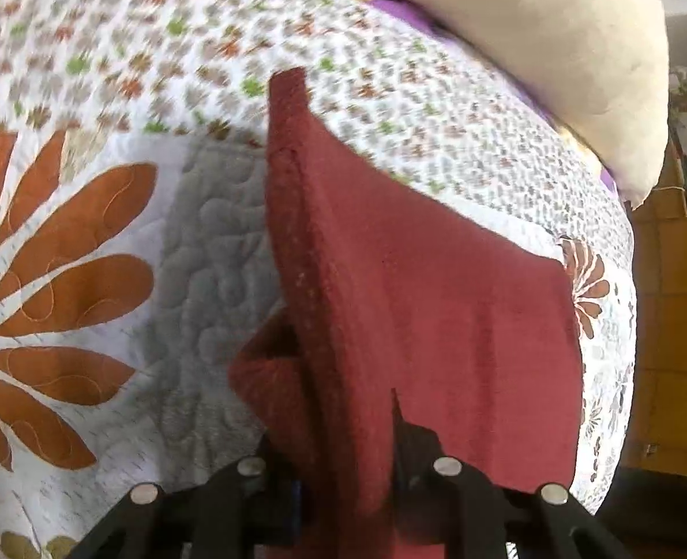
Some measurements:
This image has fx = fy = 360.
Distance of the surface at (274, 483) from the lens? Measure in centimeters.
7.8
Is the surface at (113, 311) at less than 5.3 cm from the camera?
No
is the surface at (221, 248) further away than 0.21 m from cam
No
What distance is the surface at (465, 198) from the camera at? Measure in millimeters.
289
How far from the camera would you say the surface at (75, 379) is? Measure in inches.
4.5
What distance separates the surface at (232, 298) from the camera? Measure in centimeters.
16.6
